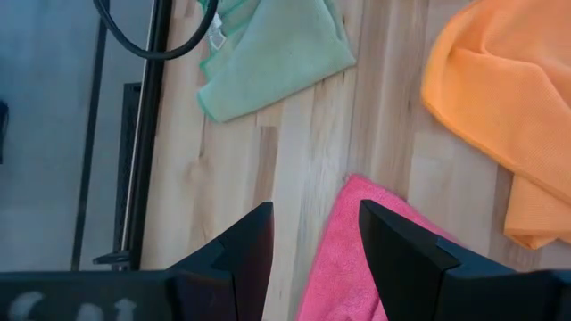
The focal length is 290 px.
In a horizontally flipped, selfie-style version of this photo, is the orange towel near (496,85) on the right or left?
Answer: left
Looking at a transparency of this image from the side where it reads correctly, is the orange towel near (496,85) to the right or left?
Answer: right
